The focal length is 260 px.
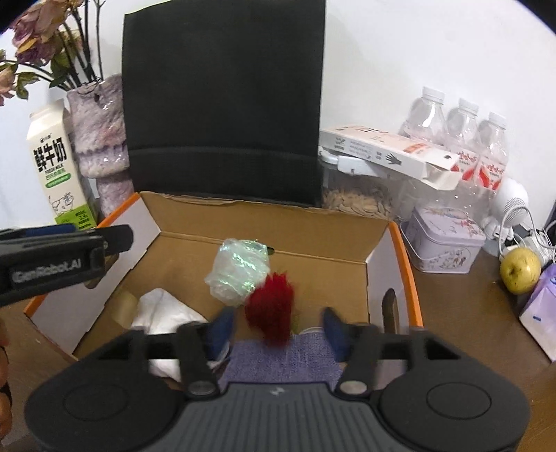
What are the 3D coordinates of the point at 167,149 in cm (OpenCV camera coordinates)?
(-14.1, -12.8, 28.8)

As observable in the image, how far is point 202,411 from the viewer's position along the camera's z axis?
0.05m

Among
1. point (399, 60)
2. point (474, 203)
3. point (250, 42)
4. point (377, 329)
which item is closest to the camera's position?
point (377, 329)

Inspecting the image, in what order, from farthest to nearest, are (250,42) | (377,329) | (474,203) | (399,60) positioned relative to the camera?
(474,203) → (399,60) → (250,42) → (377,329)

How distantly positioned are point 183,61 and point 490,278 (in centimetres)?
50.6

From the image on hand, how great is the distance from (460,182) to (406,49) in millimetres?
211

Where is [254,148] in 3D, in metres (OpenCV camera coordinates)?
(-0.027, -0.115, 0.273)

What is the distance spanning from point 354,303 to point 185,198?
23.7cm

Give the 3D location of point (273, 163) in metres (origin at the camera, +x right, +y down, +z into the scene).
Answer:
(-0.006, -0.098, 0.279)

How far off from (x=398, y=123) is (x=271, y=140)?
0.21 meters

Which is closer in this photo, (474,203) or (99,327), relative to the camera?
(99,327)

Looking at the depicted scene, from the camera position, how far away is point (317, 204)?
31.1cm

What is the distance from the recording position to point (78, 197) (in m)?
0.33

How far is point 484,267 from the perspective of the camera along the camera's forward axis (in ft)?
1.03

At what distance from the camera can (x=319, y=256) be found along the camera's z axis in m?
0.32

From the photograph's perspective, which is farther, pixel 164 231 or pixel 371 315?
pixel 164 231

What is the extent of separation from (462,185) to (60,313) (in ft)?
1.76

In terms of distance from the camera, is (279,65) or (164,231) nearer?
(279,65)

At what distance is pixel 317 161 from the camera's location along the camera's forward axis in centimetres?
26.8

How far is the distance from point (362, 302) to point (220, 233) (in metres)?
0.20

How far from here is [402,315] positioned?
0.19 metres

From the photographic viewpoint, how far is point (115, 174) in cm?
32.9

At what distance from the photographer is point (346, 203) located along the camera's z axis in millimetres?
309
